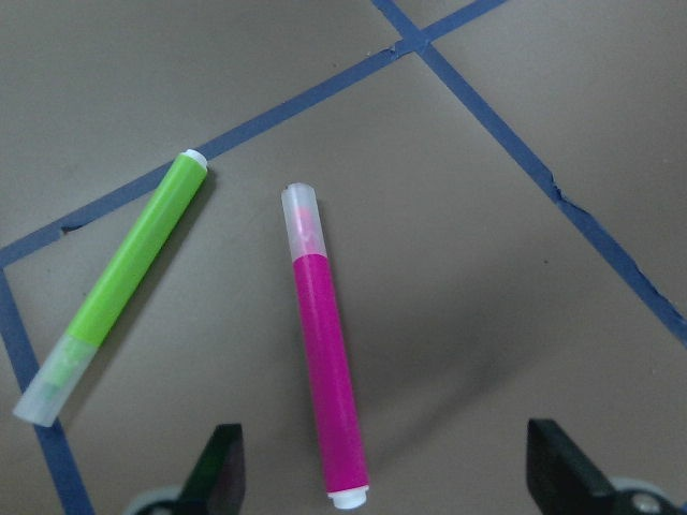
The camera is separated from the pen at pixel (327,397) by 0.192 metres.
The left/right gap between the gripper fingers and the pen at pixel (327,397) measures 0.019 metres to the left.
